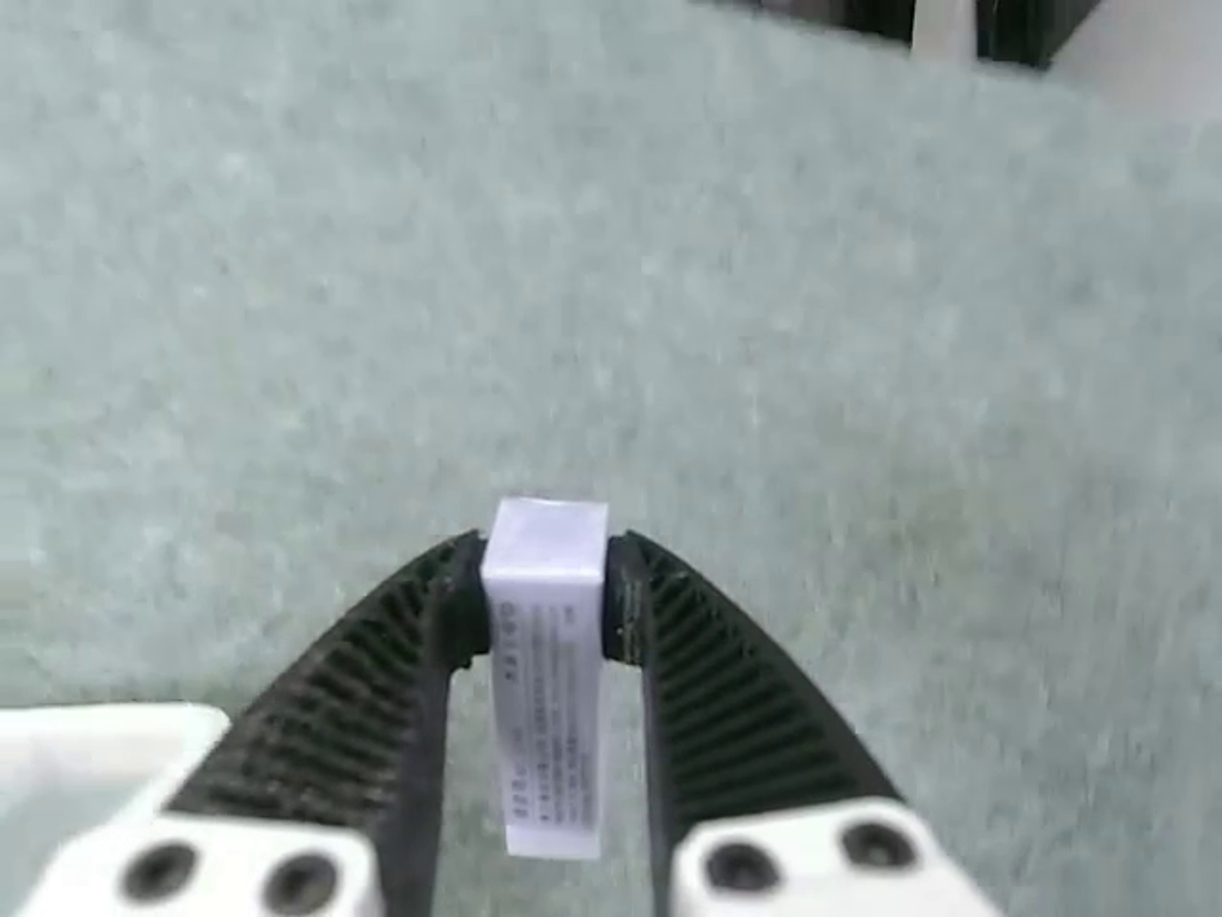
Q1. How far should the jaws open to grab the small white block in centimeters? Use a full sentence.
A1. Edge to edge, the small white block spans 1.7 centimeters.

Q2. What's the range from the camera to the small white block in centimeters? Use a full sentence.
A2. The distance from the camera to the small white block is 13.7 centimeters.

